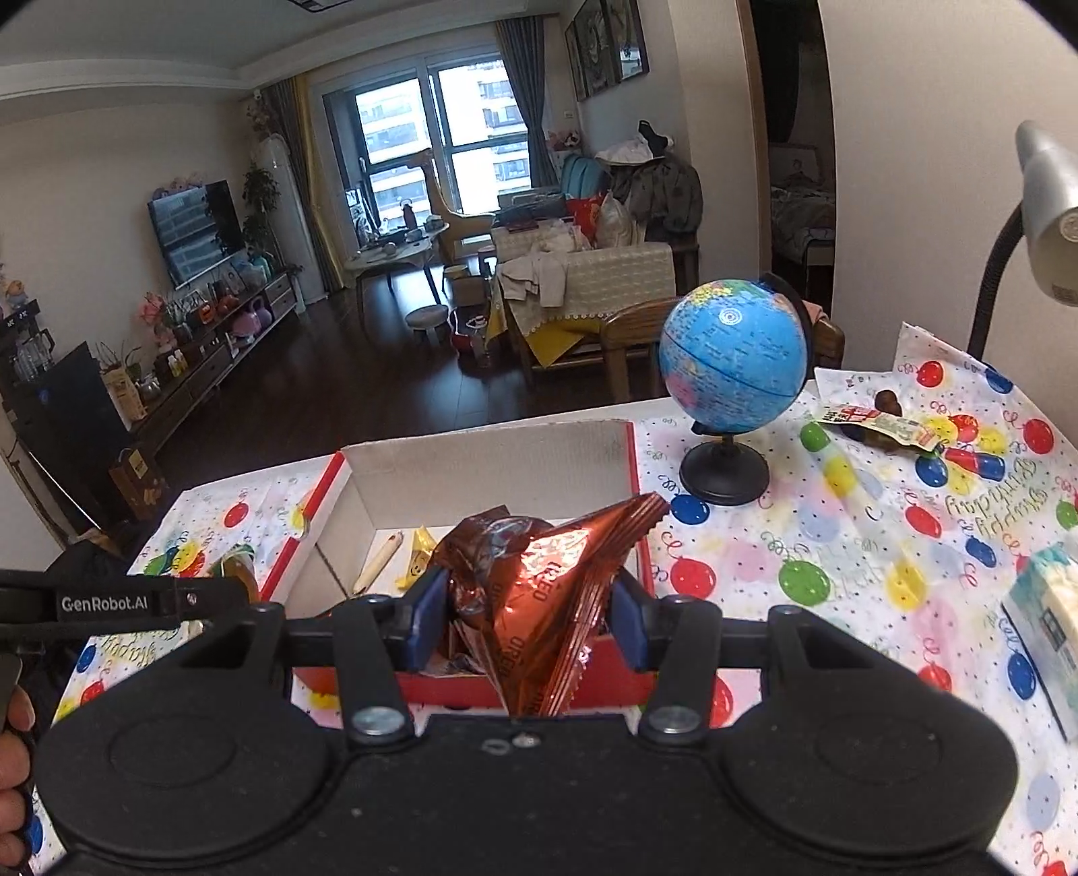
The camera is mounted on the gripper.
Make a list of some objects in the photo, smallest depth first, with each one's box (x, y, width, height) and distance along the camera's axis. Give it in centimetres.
- blue globe: [659, 280, 148, 154]; 37.4 cm
- yellow snack package: [395, 526, 42, 65]; 44.4 cm
- yellow snack package: [815, 405, 126, 48]; 45.5 cm
- red and white box: [263, 420, 391, 289]; 47.0 cm
- wooden chair: [813, 315, 32, 54]; 74.0 cm
- wooden chair: [600, 297, 81, 106]; 87.2 cm
- wooden tv cabinet: [131, 274, 167, 180]; 249.8 cm
- white stool: [405, 305, 44, 35]; 292.5 cm
- flat screen television: [148, 181, 97, 106]; 296.4 cm
- gray curtain: [495, 16, 64, 171]; 339.6 cm
- gray curtain: [261, 77, 80, 217]; 341.6 cm

